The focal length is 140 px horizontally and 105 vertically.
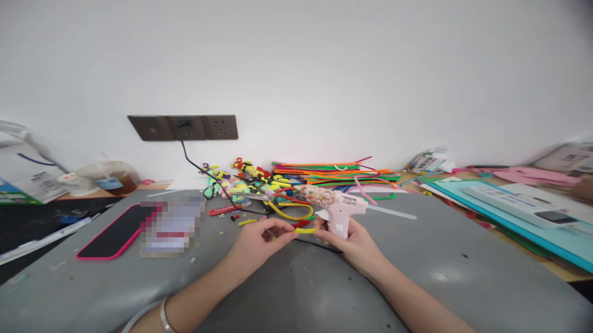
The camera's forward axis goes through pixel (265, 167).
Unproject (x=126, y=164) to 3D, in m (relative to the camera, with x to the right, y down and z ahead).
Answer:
(-0.429, -0.011, 0.446)

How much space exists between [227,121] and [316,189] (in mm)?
305

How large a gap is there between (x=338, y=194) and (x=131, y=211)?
18.08 inches

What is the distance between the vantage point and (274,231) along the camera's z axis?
266 mm

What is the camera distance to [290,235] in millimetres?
228

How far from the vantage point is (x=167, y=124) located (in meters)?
0.363

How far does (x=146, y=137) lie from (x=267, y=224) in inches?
16.33

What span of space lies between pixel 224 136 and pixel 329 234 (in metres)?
0.372

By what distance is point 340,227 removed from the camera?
0.227 meters

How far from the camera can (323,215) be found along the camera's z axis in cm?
24.4

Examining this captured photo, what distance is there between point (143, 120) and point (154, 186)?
0.282 m

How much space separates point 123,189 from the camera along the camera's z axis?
17.42 inches

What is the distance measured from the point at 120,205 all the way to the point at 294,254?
456 mm

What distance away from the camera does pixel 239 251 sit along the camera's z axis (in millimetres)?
210

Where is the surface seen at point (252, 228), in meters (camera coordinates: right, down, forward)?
(-0.020, 0.127, 0.225)

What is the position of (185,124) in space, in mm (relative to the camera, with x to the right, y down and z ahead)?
(-194, -138, 351)

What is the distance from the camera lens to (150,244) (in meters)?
0.270

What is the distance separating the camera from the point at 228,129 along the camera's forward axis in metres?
0.387
